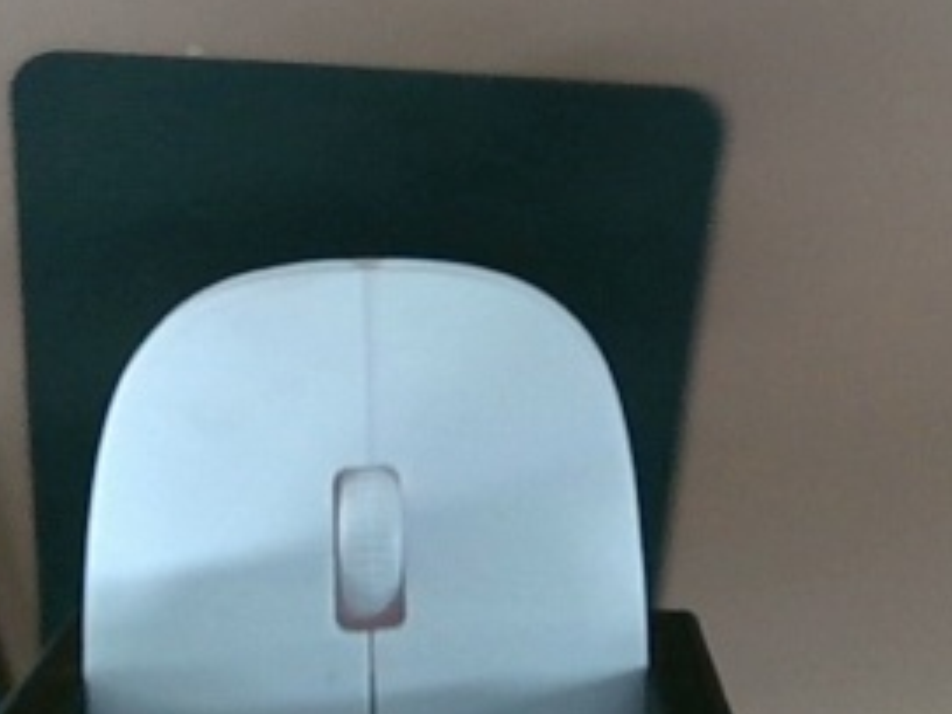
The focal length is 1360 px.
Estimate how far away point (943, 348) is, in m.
0.339
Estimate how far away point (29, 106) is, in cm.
31.0
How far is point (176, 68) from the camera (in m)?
0.308
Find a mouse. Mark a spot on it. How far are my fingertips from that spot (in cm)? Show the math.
Where the fingertips would meet: pixel (380, 675), depth ≈ 16.4 cm
Mouse: pixel (365, 593), depth ≈ 14.0 cm
Forward = object depth - fingertip depth = 14.0 - 16.4 = -2.4 cm
Right of the fingertips ≈ 0.0 cm
Down from the fingertips ≈ -1.8 cm
Straight-line distance = √(forward² + right² + down²) = √((-2.4)² + 0.0² + (-1.8)²) = 3.0 cm
